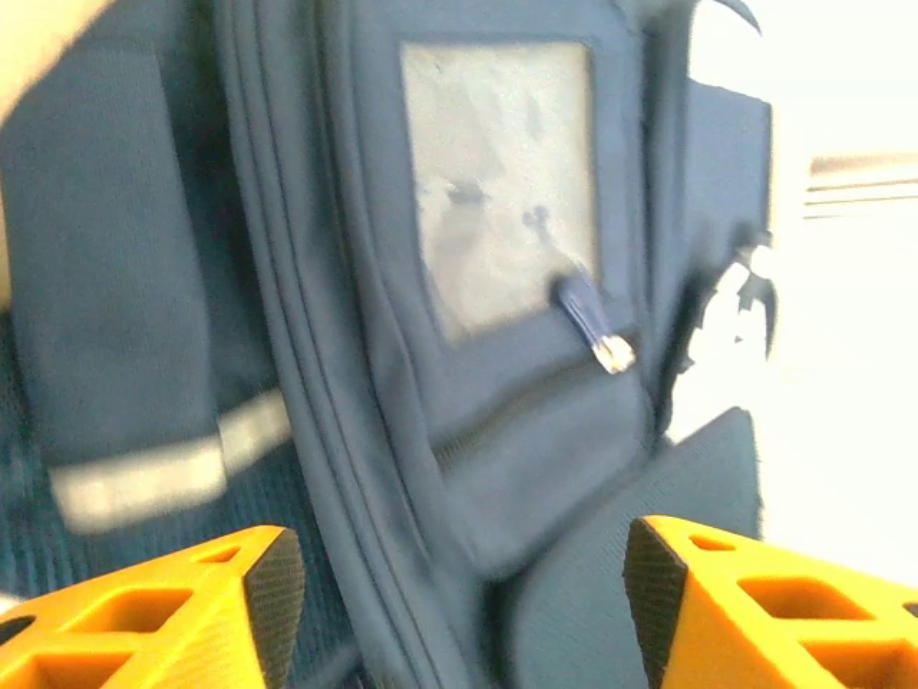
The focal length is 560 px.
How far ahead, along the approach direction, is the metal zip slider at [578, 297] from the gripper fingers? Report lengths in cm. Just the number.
10.5
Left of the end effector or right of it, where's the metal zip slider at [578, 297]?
right
